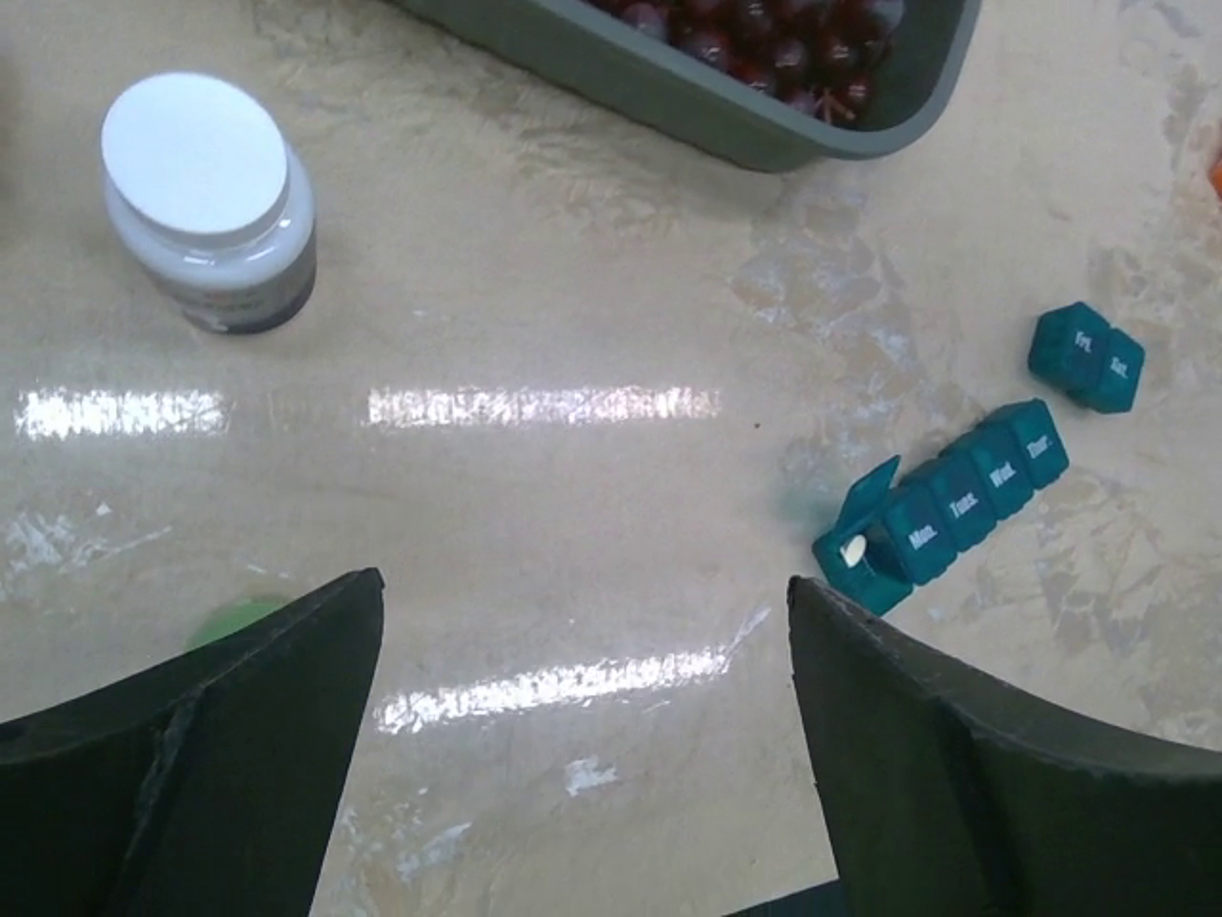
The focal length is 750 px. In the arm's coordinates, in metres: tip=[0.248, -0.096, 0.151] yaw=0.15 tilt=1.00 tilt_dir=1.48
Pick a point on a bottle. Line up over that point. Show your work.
Bottle: pixel (205, 190)
Spot straight below the gripper: (467, 569)
Gap right in the picture ≈ -0.078 m
Gap up in the picture ≈ 0.091 m
Picture right, in the arm's axes = (cos(yaw), sin(yaw)) = (cos(0.15), sin(0.15)) = (0.989, 0.149)
Picture up, in the arm's axes = (-sin(yaw), cos(yaw)) = (-0.149, 0.989)
Move = gap right × picture right + gap up × picture up = -0.078 × (0.989, 0.149) + 0.091 × (-0.149, 0.989) = (-0.091, 0.078) m
Target = tip + move = (0.248, -0.096) + (-0.091, 0.078) = (0.157, -0.018) m
Length of the move = √((-0.091)² + 0.078²) = 0.120 m
Lined up to begin with (within 0.02 m)? 0.120 ≥ 0.02, so no
